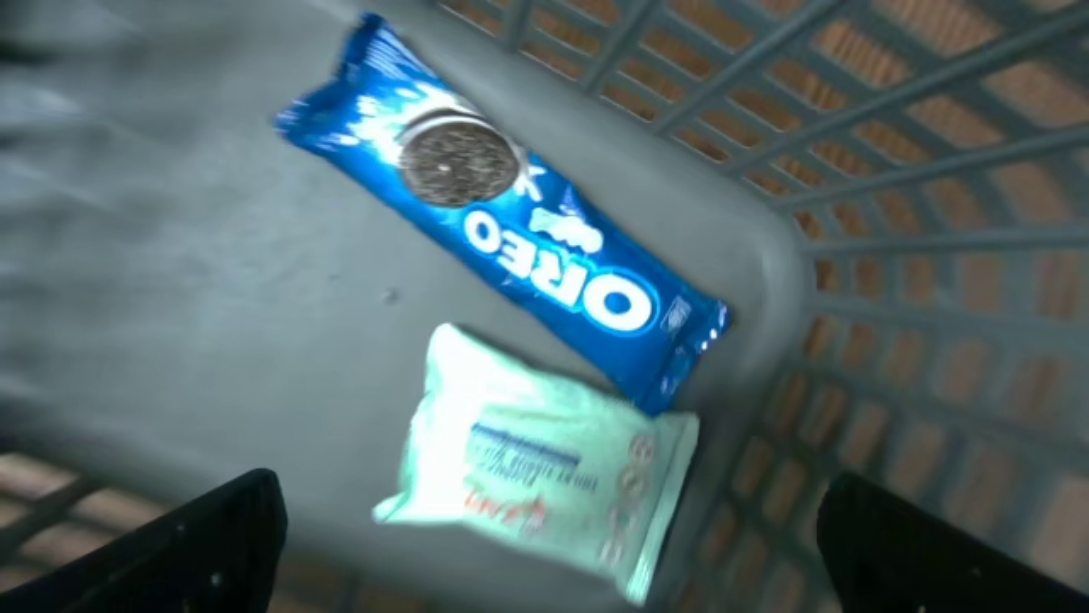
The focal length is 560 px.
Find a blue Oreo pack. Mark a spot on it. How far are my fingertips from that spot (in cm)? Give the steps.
Where the fingertips would meet: pixel (543, 503), depth: about 9.5 cm
Blue Oreo pack: pixel (383, 121), depth: about 21.1 cm
Ahead = object depth - fingertip depth = 21.1 - 9.5 = 11.6 cm
Right of the fingertips: about -6.2 cm
Down from the fingertips: about -10.5 cm
Total distance = sqrt(ahead^2 + right^2 + down^2) = sqrt(11.6^2 + (-6.2)^2 + (-10.5)^2) = 16.8 cm
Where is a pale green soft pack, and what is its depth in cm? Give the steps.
Position in the image: (538, 465)
Edge pixels: (412, 422), (672, 509)
Size in pixels = sqrt((672 - 412)^2 + (509 - 422)^2) = 274 px
Physical size: about 12.3 cm
Depth = focal length * physical size / size in pixels = 560 * 12.3 / 274 = 25.1 cm
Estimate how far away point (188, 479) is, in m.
0.231
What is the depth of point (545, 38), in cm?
20.9
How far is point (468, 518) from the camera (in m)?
0.222
